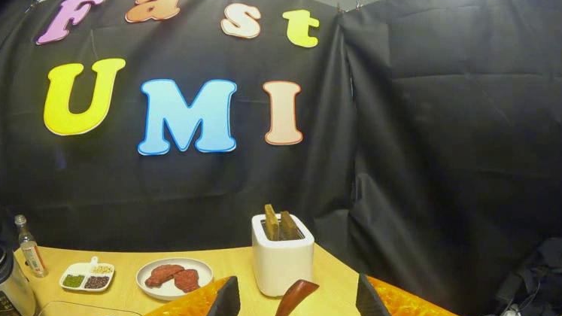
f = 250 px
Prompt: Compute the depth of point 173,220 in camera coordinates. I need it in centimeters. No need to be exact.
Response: About 78 centimeters.

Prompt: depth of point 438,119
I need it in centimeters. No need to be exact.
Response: The depth is 80 centimeters.

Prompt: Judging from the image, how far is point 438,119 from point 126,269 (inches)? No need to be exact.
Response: It comes to 48 inches.

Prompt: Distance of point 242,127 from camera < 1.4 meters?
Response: Yes

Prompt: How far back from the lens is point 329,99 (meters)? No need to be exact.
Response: Roughly 1.07 meters.

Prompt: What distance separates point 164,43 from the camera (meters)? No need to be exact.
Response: I'd estimate 0.76 meters.

